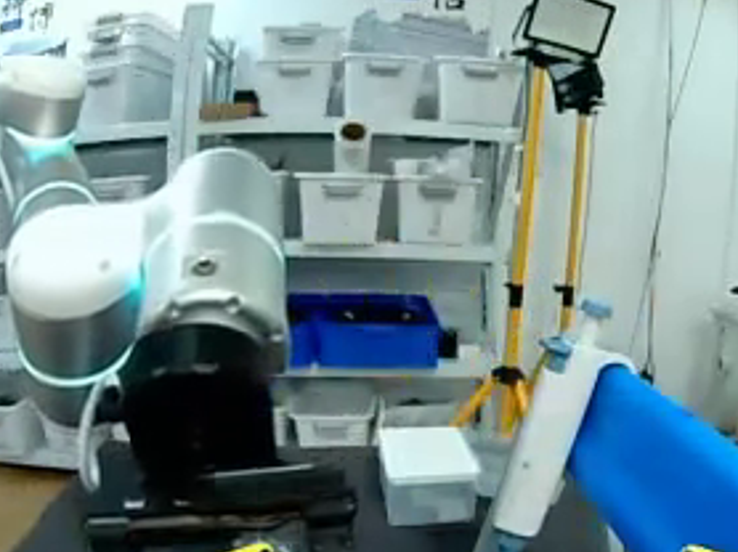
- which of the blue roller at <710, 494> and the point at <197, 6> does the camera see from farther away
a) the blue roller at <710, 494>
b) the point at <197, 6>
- b)
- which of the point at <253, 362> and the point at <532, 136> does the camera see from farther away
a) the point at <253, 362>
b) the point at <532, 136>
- b)
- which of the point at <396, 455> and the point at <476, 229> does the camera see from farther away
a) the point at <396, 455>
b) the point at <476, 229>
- b)
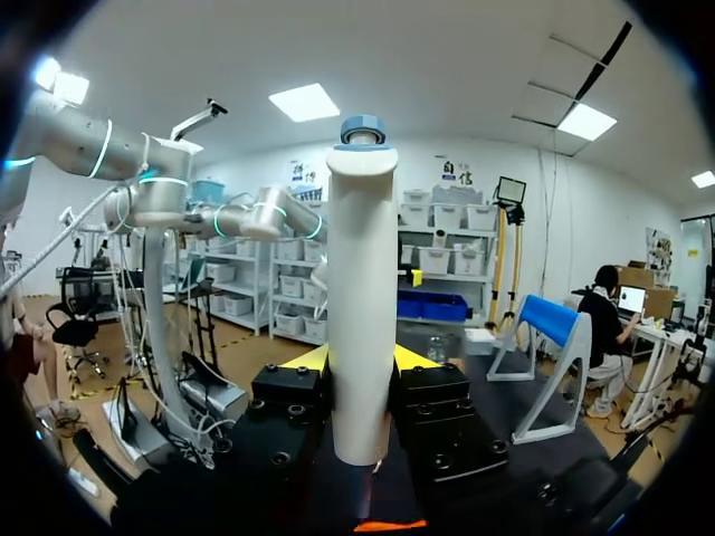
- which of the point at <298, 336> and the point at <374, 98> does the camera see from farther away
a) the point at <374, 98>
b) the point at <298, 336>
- b)
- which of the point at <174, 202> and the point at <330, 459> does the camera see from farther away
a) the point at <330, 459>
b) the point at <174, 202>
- b)
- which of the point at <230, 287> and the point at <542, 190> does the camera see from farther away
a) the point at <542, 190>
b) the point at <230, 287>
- b)
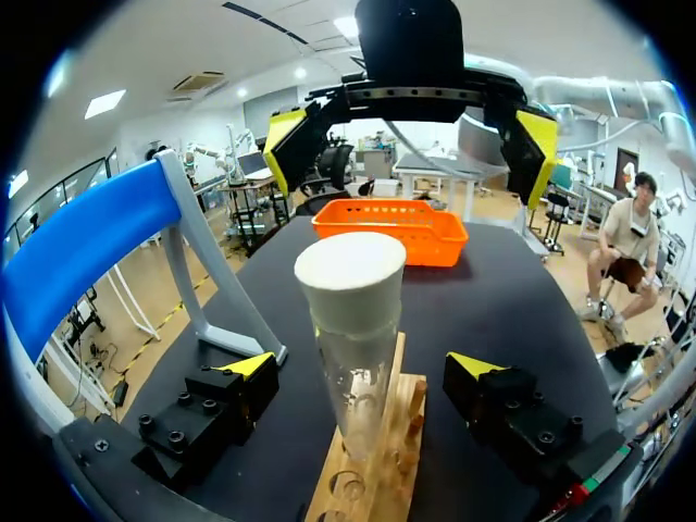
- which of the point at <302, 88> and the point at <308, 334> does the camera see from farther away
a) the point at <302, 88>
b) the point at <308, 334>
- a)
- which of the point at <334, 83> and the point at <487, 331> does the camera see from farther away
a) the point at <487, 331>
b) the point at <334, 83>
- b)
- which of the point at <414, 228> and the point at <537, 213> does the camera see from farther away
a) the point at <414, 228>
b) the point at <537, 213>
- b)
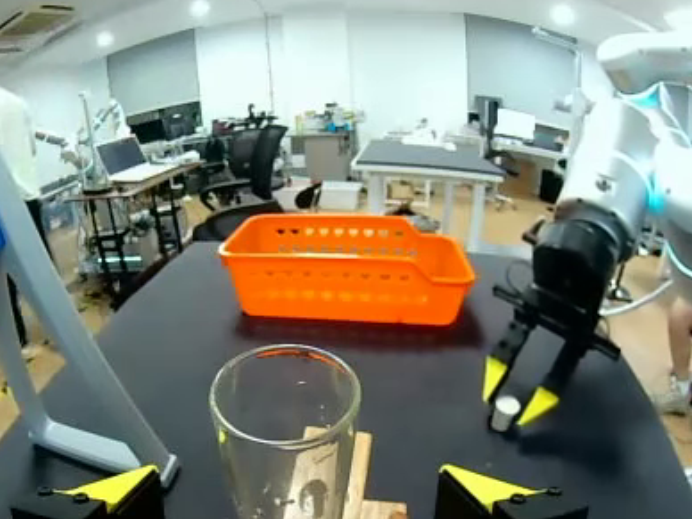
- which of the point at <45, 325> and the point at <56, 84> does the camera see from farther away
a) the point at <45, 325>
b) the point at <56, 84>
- b)
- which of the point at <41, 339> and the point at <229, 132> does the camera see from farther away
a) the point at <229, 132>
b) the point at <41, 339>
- a)
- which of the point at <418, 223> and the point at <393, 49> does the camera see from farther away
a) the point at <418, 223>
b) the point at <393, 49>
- b)
